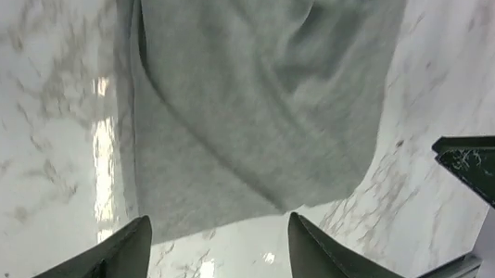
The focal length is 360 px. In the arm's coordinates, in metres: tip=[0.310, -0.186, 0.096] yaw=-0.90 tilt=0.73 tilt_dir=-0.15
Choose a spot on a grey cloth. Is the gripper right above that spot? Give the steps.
Grey cloth: at (260, 52)
Going straight down, the gripper lands at: (142, 164)
Error right in the image ~ 0.076 m
Error up in the image ~ 0.060 m
Image right, in the arm's axes = (cos(yaw), sin(yaw)) = (cos(-0.90), sin(-0.90)) = (0.622, -0.783)
Image up, in the arm's axes = (-sin(yaw), cos(yaw)) = (0.783, 0.622)
Move = error right * image right + error up * image up = 0.076 * (0.622, -0.783) + 0.060 * (0.783, 0.622) = (0.094, -0.022) m
Target = tip + move = (0.310, -0.186) + (0.094, -0.022) = (0.404, -0.208) m
Length of the move = sqrt(0.094**2 + (-0.022)**2) = 0.097 m
Lined up (within 0.02 m)? 0.097 >= 0.02, so no
